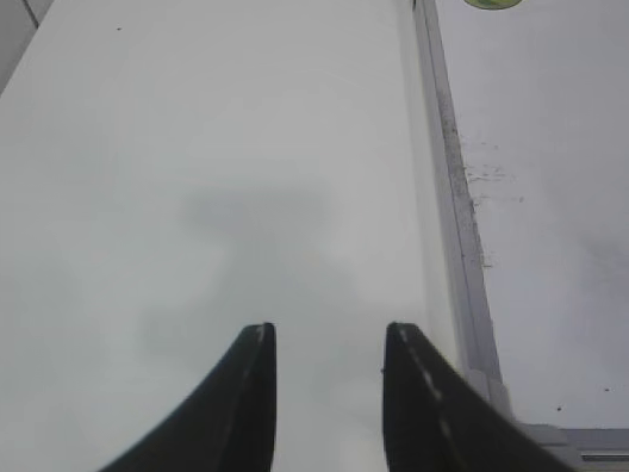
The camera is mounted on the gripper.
[request] how far in front of the tool tip is the board located at (581,184), along the approach
[reply] around 10.8 inches
[request] sideways offset the board located at (581,184) vs gripper
[reply] right: 6.7 inches
